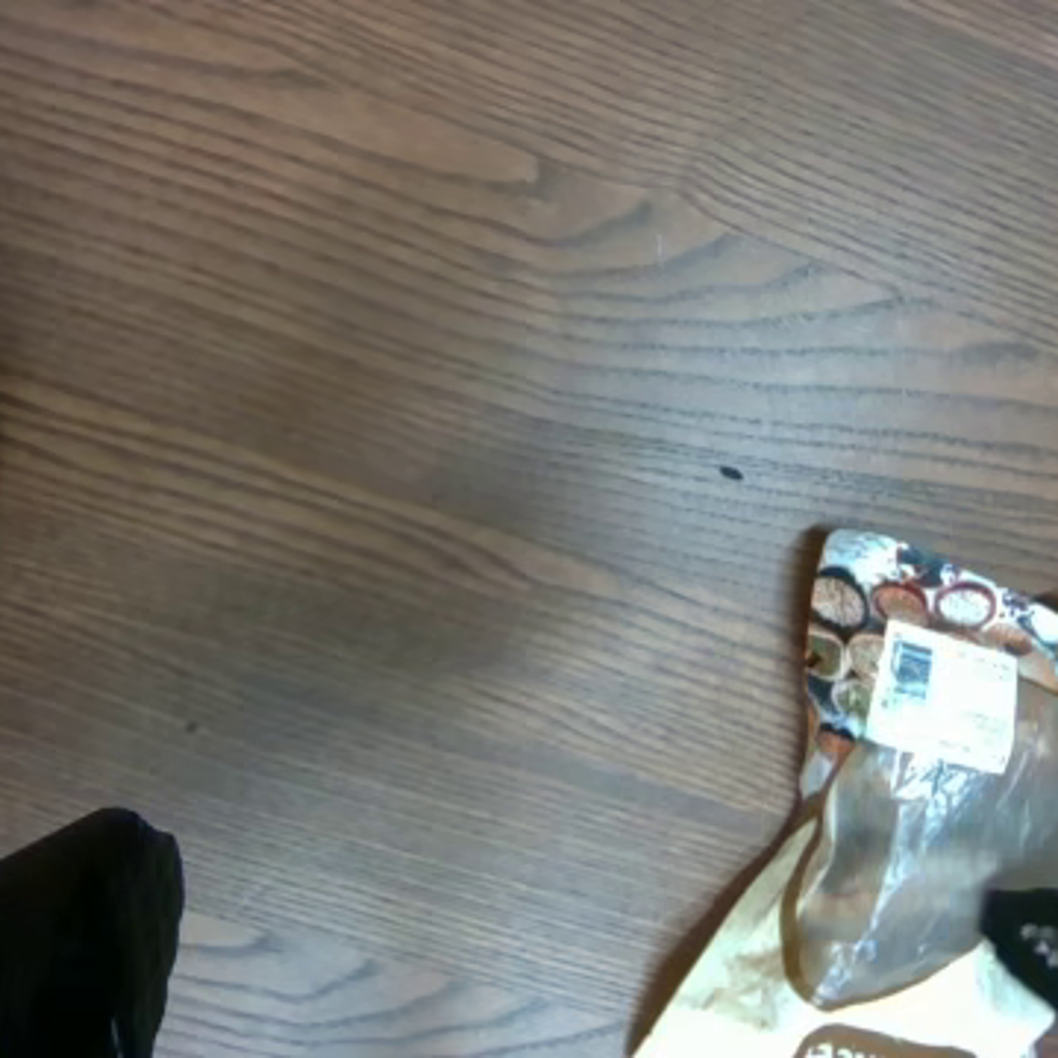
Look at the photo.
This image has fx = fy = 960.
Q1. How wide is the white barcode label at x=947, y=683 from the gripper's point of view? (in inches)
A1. 2.2

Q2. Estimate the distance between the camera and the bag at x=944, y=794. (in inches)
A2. 13.7

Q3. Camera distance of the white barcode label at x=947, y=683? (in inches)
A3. 13.6

